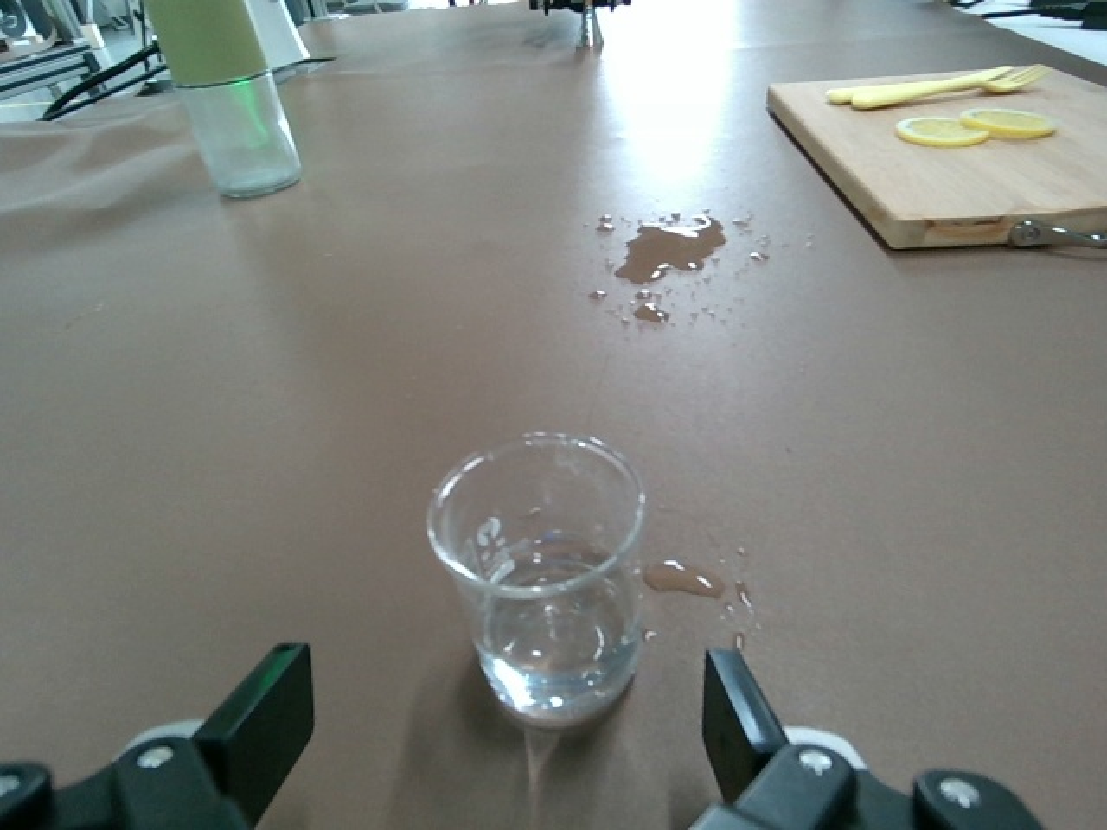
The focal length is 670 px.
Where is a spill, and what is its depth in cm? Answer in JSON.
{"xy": [670, 574], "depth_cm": 20.4}
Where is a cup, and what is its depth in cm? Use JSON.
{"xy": [537, 519], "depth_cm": 22.8}
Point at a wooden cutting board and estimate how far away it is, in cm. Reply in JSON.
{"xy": [924, 197], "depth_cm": 37.2}
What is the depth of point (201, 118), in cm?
50.3
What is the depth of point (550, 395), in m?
0.28
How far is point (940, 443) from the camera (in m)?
0.24
